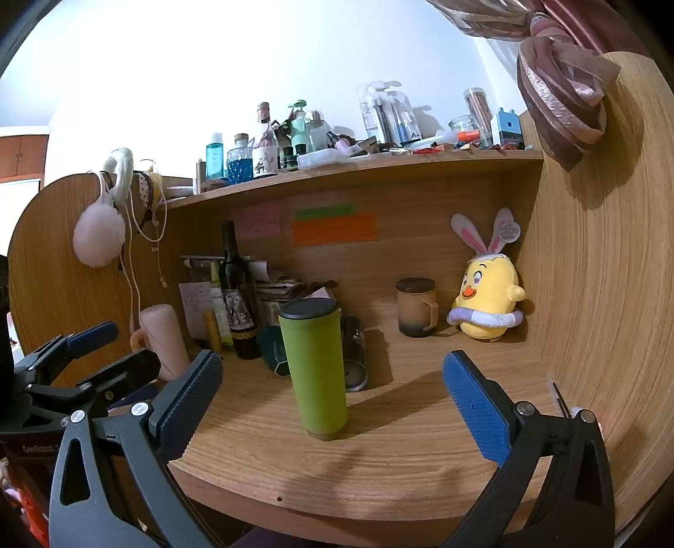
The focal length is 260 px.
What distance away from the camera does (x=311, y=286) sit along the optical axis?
60.8cm

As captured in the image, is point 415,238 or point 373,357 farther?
point 415,238

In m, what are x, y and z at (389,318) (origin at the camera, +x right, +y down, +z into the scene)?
(0.142, 0.097, 0.639)

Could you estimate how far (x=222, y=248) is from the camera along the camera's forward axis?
2.264 ft

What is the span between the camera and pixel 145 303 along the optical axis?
446mm

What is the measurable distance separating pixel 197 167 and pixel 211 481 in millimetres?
557

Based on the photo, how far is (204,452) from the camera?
0.262 m

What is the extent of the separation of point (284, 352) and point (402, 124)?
0.535 m

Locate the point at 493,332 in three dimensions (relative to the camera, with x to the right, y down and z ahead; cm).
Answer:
(31.8, 10.4, 43.5)

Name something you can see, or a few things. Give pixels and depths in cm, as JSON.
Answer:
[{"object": "yellow chick plush", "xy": [488, 303], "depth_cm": 42.8}, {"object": "lidded mug", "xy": [414, 307], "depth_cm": 52.8}]

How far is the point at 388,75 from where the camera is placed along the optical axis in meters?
0.500

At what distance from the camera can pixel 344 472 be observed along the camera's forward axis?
23.5cm

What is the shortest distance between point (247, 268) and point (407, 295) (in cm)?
34.0

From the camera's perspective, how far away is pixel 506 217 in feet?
1.523

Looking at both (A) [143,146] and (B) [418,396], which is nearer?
(B) [418,396]

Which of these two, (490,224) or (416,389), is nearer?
(416,389)

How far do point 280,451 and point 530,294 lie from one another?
51.7 centimetres

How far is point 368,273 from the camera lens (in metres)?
0.631
